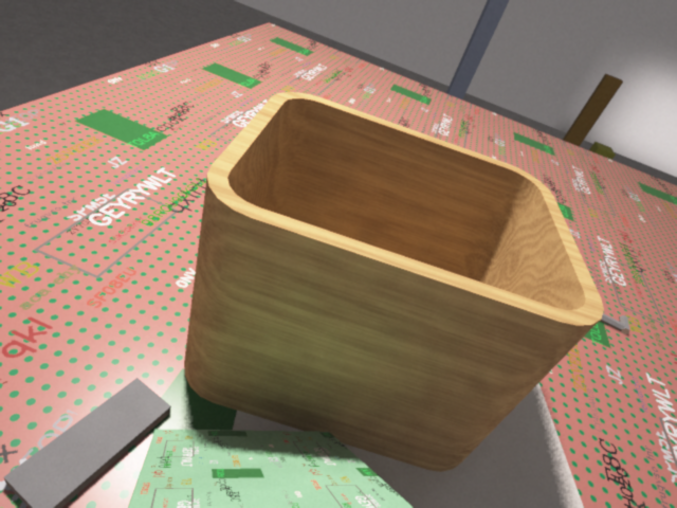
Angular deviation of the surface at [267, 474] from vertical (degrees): 42
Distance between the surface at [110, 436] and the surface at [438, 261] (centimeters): 25.2
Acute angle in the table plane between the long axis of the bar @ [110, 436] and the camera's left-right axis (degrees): 58
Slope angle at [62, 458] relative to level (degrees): 0
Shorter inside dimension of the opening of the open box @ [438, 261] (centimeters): 13.9
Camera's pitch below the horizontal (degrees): 37
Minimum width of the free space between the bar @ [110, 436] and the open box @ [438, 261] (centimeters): 1.8
